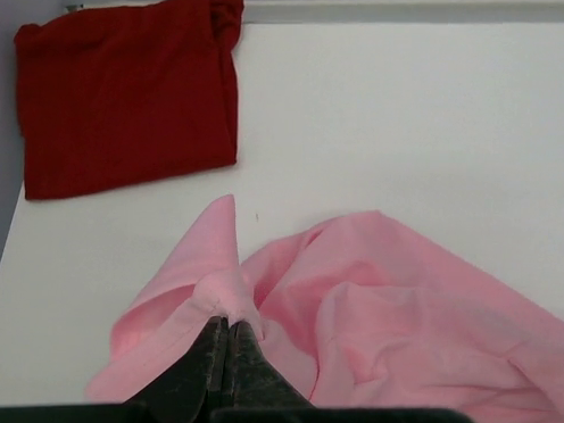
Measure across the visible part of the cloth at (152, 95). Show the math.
True size: about 25.2 cm
Edge pixels: (17, 108), (236, 87)
Size in pixels = sqrt((236 - 17)^2 + (108 - 87)^2) = 220 px
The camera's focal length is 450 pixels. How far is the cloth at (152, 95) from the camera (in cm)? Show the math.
Depth = focal length * true size / size in pixels = 450 * 25.2 / 220 = 51.5 cm
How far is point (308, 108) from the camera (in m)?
0.48
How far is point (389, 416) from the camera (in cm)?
3.4
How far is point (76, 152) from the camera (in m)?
0.49
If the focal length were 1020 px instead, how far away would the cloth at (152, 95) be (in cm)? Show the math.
Depth = focal length * true size / size in pixels = 1020 * 25.2 / 220 = 116.8 cm
